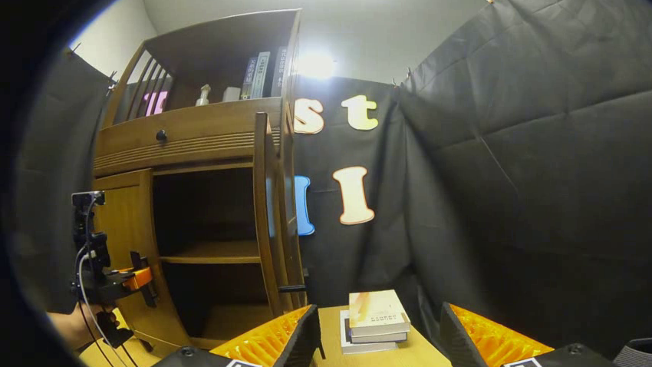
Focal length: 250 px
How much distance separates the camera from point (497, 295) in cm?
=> approx. 54.7 cm
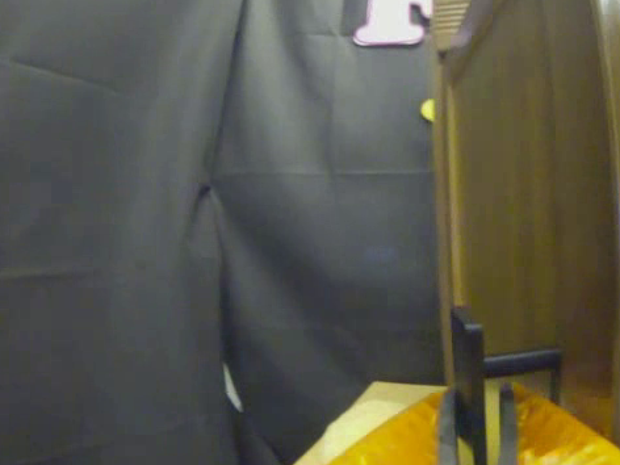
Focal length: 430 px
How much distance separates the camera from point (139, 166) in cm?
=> approx. 41.9 cm
